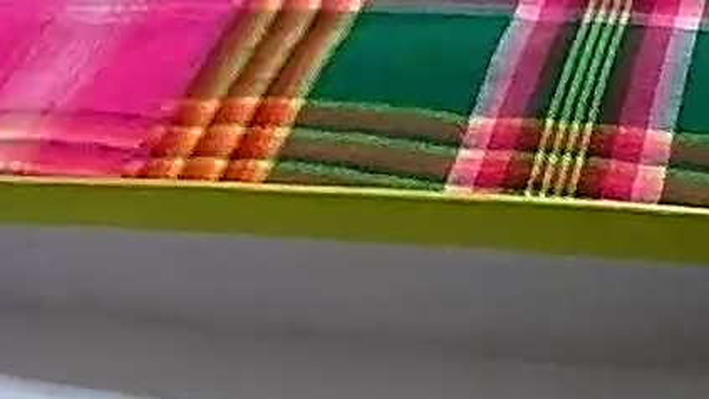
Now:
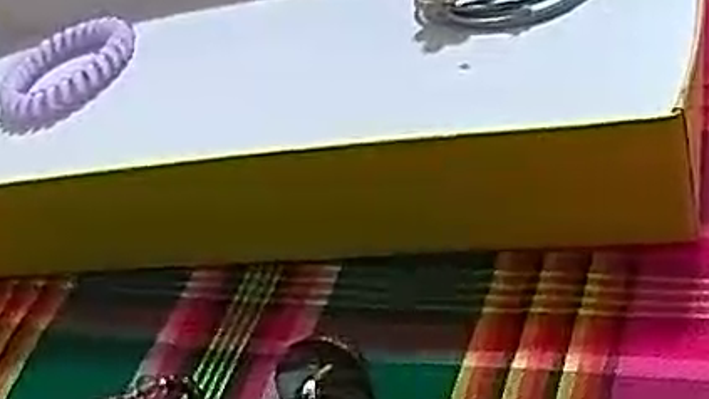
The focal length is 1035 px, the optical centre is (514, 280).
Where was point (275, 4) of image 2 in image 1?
out of view
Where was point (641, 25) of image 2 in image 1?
out of view
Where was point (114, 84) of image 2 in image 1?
out of view
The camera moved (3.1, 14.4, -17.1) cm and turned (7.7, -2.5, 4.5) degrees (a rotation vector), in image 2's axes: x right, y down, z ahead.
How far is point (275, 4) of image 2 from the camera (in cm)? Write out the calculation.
Same point in image 1: out of view, so can't triangulate
Depth by eye ≈ 33.1 cm
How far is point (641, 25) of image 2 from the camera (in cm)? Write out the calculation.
Same point in image 1: out of view, so can't triangulate
Depth by eye ≈ 27.5 cm
